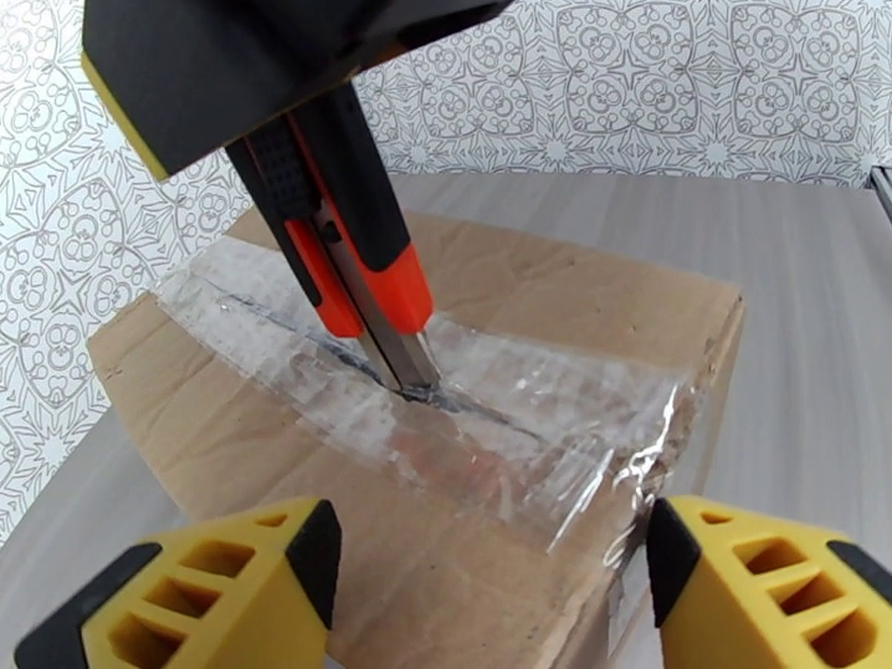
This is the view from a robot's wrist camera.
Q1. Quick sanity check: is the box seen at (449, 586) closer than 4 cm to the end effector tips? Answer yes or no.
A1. yes

